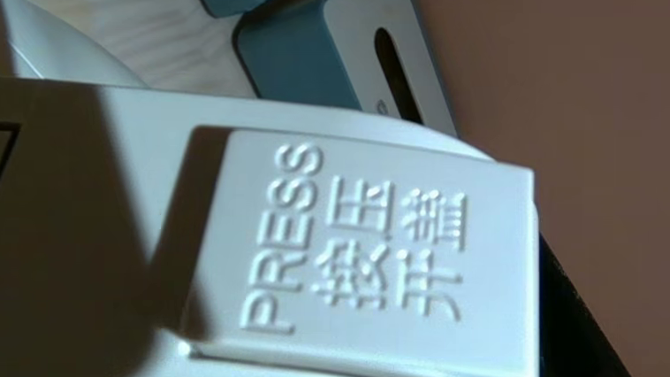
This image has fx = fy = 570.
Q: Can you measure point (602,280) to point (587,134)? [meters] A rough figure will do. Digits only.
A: 0.16
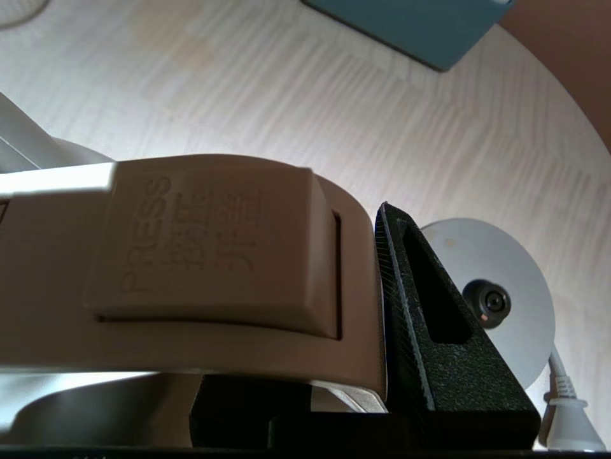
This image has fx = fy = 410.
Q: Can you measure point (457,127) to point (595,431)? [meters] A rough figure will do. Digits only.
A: 0.26
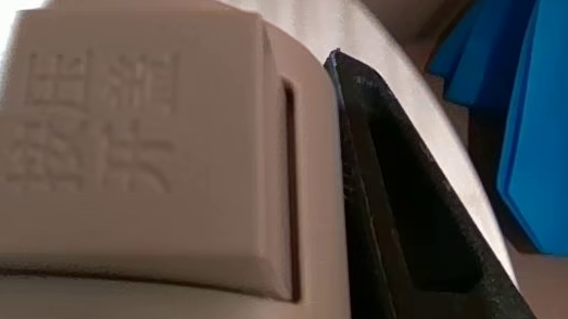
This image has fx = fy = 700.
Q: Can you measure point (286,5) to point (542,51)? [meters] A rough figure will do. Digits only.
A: 0.29
